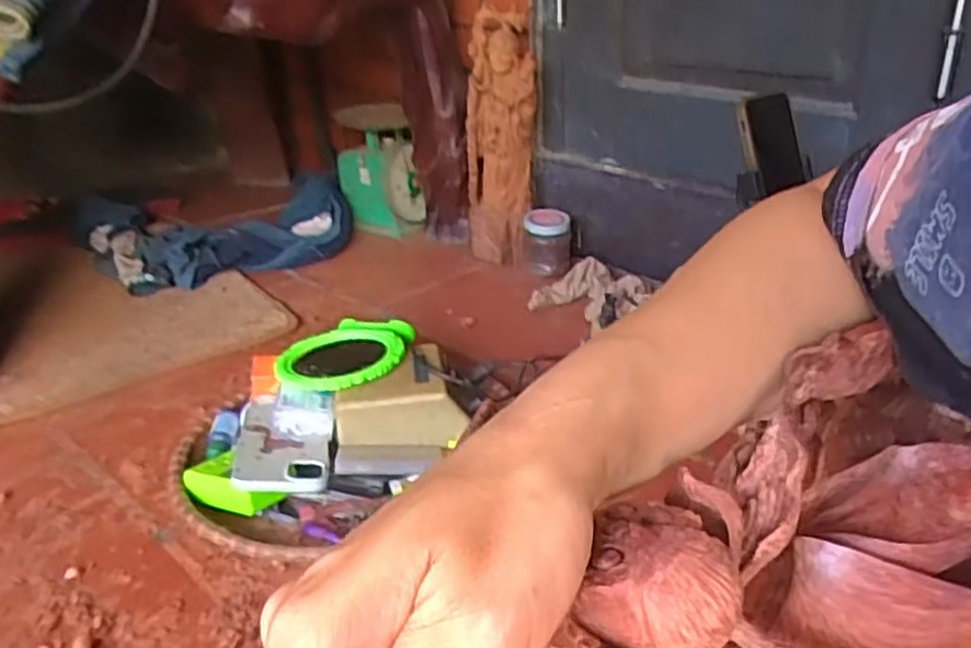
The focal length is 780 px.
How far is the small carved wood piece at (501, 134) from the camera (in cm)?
123.9
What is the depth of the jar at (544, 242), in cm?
125.8
